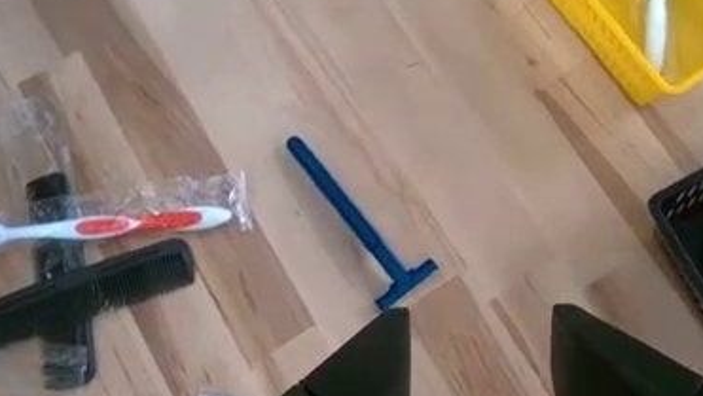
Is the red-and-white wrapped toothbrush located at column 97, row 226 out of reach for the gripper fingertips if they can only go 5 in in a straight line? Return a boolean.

true

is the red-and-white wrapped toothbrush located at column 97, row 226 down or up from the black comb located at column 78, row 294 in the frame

up

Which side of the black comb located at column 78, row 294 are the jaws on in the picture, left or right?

right

